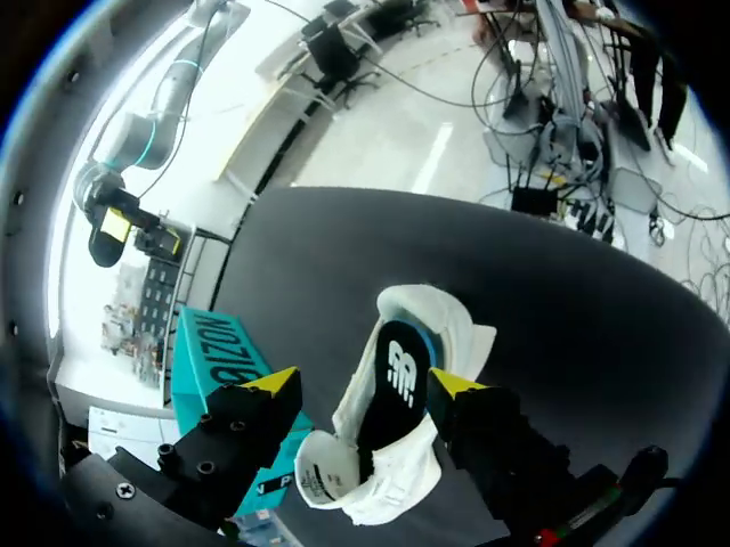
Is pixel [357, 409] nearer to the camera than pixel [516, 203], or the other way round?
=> pixel [357, 409]
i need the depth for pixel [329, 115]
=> 2384 millimetres
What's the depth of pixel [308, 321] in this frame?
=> 379 millimetres
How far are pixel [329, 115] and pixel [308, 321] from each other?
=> 2877 millimetres
